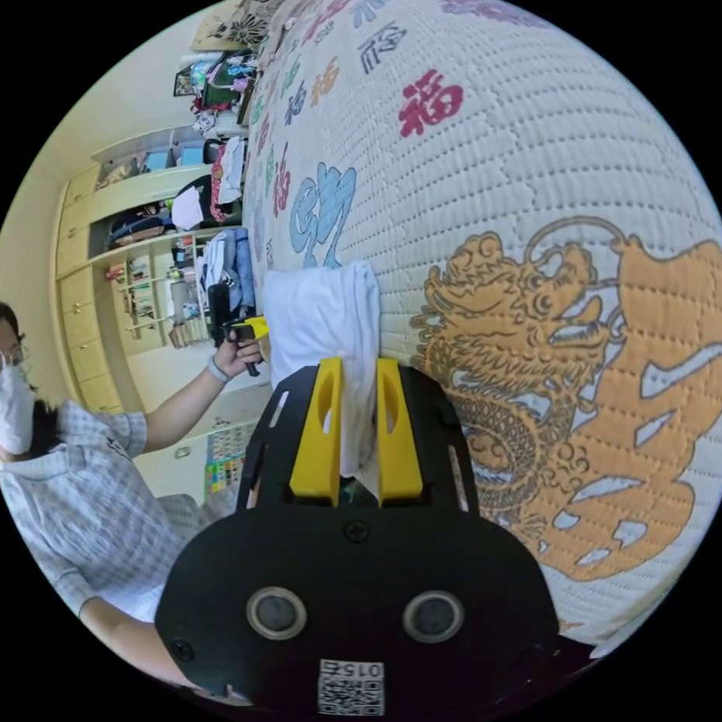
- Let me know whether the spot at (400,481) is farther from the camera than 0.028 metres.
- Yes.
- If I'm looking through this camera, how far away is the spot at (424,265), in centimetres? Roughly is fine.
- 9 centimetres.
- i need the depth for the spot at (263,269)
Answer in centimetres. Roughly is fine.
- 41 centimetres.
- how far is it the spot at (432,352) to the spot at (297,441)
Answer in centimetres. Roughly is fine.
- 7 centimetres.
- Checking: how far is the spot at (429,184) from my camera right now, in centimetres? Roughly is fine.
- 7 centimetres.
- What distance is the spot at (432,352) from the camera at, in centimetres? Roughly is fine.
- 10 centimetres.
